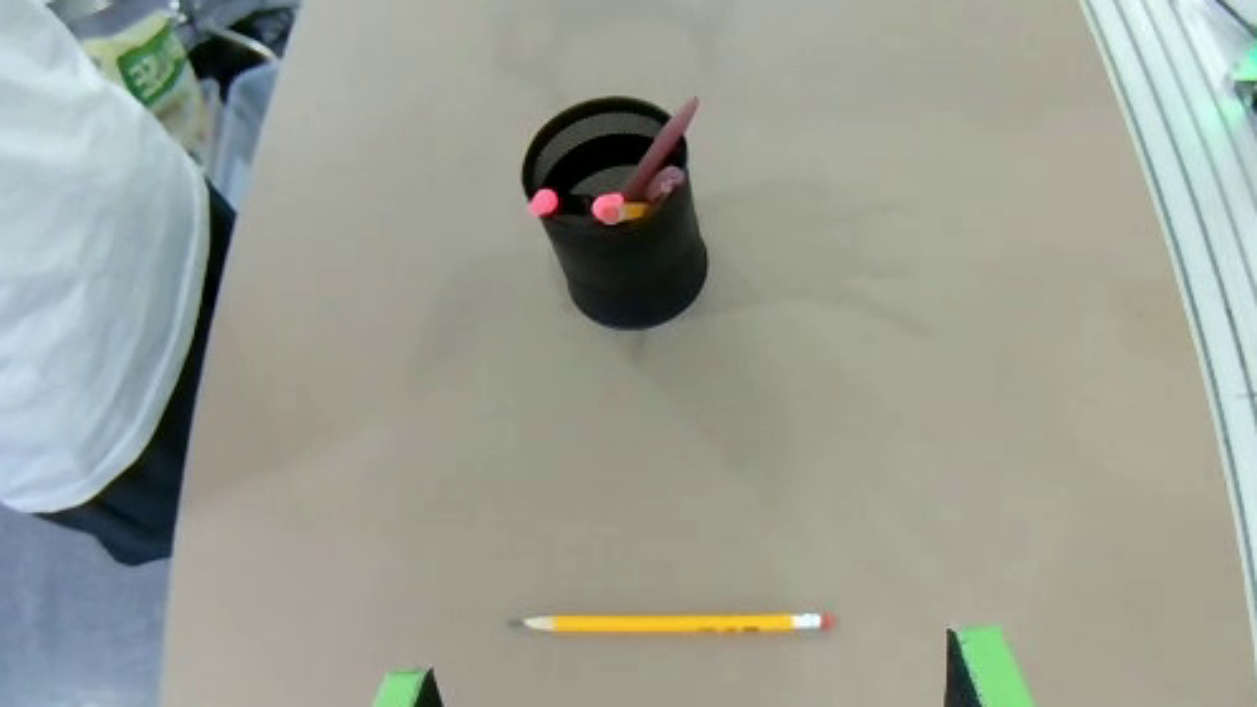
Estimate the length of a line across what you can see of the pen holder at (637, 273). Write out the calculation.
Actual size ≈ 12.3 cm
Edge pixels: (592, 103), (635, 326)
Apparent size = √((635 − 592)² + (326 − 103)²) = 227 px
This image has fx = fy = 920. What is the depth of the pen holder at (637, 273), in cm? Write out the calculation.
Distance = focal length × actual size / apparent size = 920 × 12.3 / 227 = 49.9 cm
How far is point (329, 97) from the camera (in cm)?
61.4
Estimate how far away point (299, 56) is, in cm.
63.6
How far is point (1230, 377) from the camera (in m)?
0.592
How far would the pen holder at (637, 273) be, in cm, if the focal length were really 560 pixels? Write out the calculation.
Distance = focal length × actual size / apparent size = 560 × 12.3 / 227 = 30.3 cm
